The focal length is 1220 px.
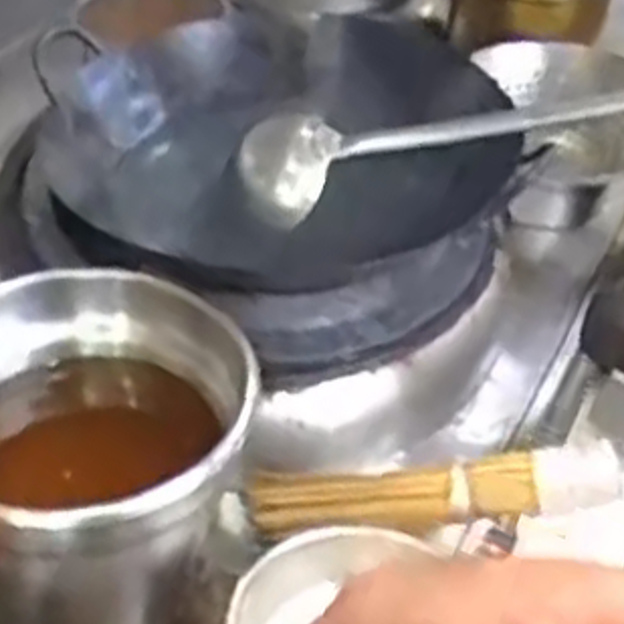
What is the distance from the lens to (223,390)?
2.770 feet

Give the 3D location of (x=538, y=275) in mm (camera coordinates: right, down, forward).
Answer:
(224, -37, 1219)

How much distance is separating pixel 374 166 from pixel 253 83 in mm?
235

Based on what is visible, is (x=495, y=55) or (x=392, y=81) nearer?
(x=392, y=81)

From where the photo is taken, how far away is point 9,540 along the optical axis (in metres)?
0.728

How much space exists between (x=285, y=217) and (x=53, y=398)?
0.971 feet

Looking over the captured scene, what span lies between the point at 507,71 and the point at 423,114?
0.246 meters

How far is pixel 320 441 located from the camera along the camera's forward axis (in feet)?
3.434

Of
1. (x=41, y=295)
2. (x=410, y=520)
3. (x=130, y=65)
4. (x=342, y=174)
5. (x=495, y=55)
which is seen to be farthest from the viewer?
(x=495, y=55)

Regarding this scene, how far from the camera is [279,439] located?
102.3cm

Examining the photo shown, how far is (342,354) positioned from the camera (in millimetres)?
1033

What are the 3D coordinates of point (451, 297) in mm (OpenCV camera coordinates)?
(123, -13, 1083)

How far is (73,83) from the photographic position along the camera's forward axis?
1.145m

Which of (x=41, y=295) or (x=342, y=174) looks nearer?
(x=41, y=295)

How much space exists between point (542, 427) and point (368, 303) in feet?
0.697

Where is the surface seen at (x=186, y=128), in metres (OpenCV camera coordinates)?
(-0.125, -0.183, 1.200)

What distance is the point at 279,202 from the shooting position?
43.08 inches

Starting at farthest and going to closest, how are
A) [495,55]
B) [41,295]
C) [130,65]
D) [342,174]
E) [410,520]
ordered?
1. [495,55]
2. [130,65]
3. [342,174]
4. [410,520]
5. [41,295]

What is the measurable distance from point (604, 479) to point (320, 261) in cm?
30.3

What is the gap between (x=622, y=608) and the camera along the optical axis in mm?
473

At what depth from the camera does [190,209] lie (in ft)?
3.549

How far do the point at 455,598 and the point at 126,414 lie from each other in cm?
48.6

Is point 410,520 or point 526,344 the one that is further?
point 526,344
